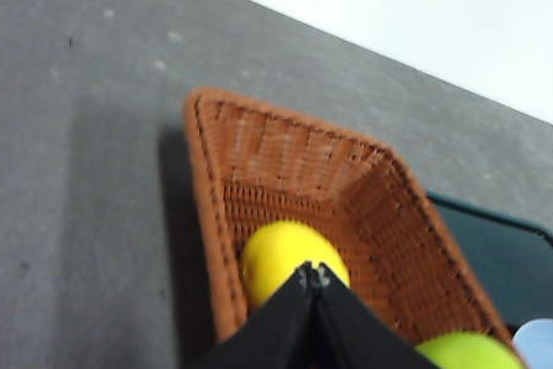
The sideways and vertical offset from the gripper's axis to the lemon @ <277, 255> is 20 millimetres to the left and 83 millimetres down.
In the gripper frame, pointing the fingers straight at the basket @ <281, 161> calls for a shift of 25 millimetres to the left and 78 millimetres down.
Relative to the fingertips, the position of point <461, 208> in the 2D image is higher.
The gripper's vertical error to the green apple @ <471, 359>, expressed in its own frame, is 122 millimetres down.
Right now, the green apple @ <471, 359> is 190 millimetres from the gripper tips.
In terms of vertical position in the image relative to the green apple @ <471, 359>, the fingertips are further up.
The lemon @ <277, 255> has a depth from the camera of 312 millimetres.
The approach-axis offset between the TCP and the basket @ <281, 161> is 301 millimetres.
